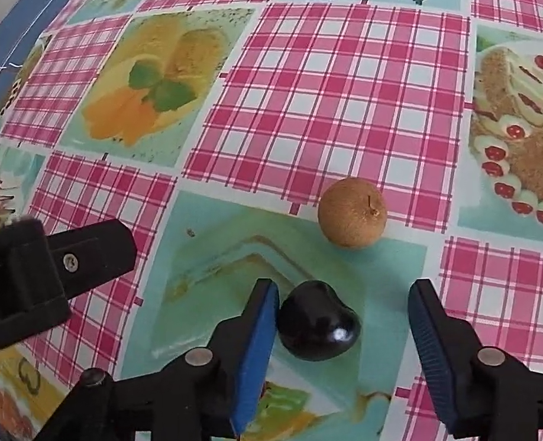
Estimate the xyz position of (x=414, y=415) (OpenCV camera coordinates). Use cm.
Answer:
(4.7, 7.0, 10.7)

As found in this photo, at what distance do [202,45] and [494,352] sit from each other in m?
0.212

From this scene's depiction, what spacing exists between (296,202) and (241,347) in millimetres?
76

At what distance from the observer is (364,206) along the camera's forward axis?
11.7 centimetres

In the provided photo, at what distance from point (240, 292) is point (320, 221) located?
4.4 cm

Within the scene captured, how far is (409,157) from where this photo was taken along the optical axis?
138 millimetres

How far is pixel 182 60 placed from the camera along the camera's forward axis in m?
0.201

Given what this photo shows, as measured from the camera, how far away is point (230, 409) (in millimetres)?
69

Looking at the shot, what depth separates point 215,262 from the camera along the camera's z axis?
0.493ft

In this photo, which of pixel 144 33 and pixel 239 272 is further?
pixel 144 33

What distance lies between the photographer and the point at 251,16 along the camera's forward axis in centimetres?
19.7

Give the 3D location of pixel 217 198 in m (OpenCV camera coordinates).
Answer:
(-0.024, -0.009, 0.160)

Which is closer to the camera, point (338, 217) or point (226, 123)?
point (338, 217)

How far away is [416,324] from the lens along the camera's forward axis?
0.104 metres

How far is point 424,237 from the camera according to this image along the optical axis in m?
0.127

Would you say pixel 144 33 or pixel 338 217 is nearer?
pixel 338 217

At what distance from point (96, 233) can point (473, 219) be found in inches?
5.25
